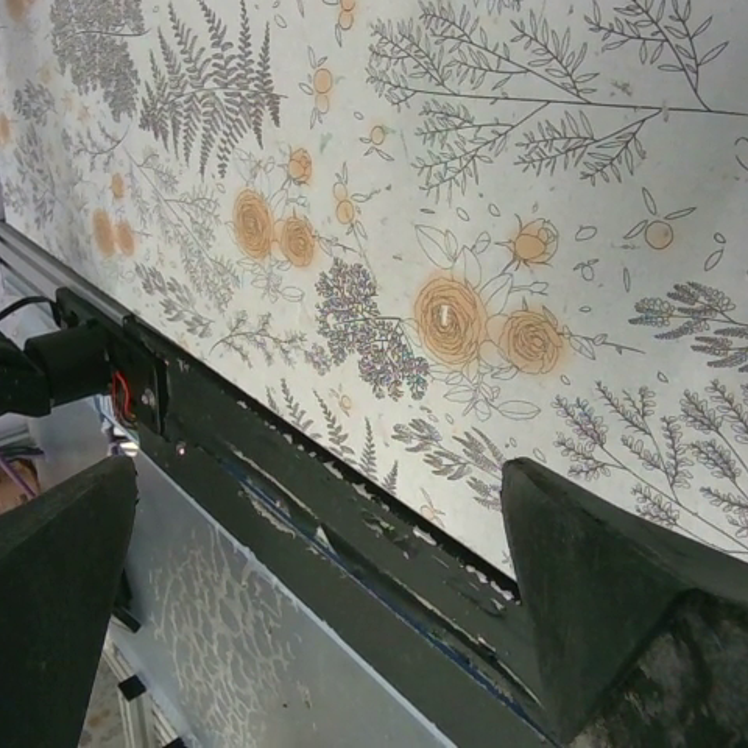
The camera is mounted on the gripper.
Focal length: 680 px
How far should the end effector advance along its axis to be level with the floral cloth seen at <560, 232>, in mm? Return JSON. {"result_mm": 119}
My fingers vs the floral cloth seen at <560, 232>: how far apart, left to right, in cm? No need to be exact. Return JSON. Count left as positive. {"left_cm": -9}
